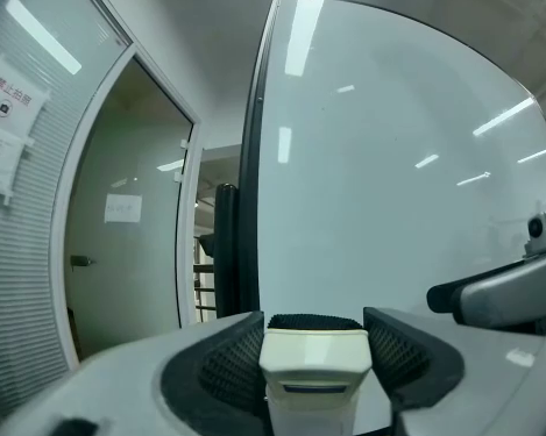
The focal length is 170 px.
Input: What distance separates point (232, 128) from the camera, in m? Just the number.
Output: 1.694
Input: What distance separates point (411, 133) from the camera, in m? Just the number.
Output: 0.171
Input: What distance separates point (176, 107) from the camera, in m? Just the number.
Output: 1.376
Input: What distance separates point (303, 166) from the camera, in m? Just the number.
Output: 0.177
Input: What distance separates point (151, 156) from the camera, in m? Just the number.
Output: 1.248
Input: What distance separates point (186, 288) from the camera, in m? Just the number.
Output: 1.383
